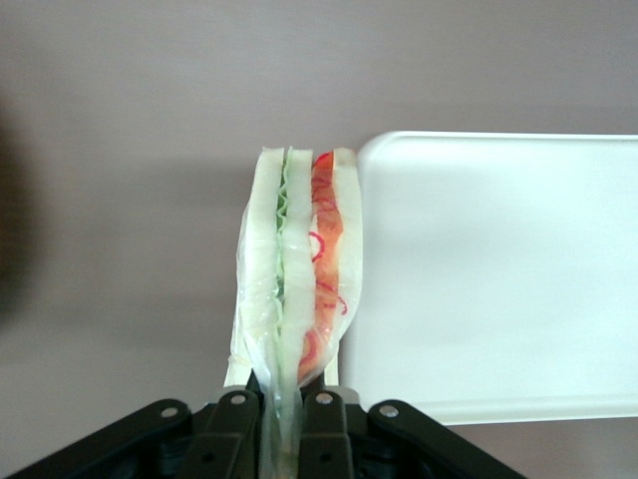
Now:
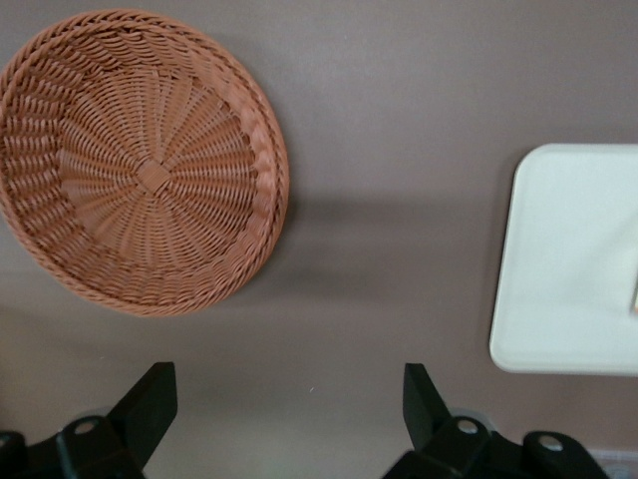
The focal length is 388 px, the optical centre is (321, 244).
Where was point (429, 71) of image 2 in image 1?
[216, 21]
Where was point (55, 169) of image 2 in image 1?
out of view
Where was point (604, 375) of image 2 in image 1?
[492, 425]
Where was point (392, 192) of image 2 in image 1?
[186, 203]
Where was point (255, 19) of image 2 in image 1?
out of view
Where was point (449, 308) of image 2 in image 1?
hidden
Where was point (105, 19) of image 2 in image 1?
out of view
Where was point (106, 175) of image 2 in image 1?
out of view
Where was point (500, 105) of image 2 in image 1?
[329, 75]
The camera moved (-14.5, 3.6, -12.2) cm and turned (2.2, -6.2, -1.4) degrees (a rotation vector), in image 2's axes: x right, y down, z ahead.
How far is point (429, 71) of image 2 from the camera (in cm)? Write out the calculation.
Match in image 1: (216, 21)
Lens distortion: small
With the camera's turn undone = (216, 21) rotated by (-2.2, 6.2, 1.4) degrees = (267, 43)
Disparity in x = 267 - 429 = -162 px
Pixels from centre = 267 - 321 = -54 px
Depth = (focal length * move right - pixels from centre * move ahead) / disparity = (388 * (-14.5) - (-54) * (-12.2)) / (-162) = (-5626 - 658.8) / (-162) = -6284.8 / (-162) = 38.8 cm
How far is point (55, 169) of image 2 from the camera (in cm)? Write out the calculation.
Match in image 1: out of view, so can't triangulate
Depth ~ 41.3 cm
